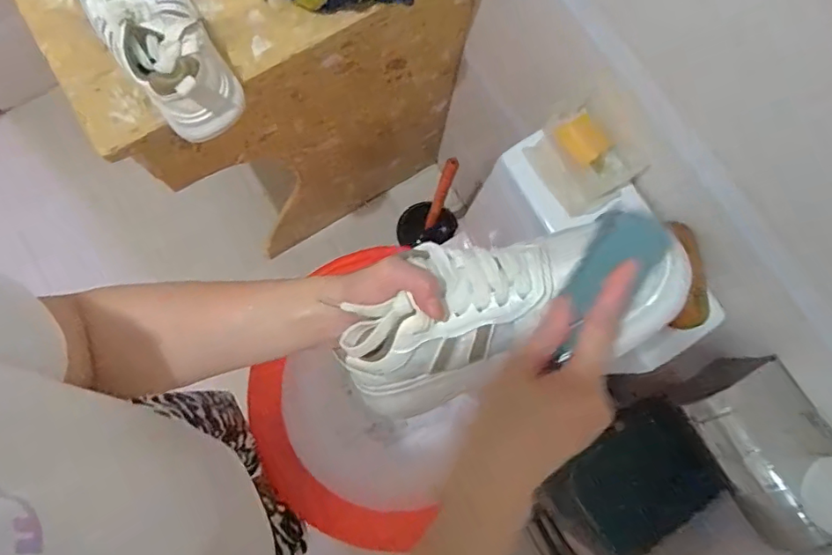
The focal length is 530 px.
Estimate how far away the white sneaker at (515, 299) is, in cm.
37.9
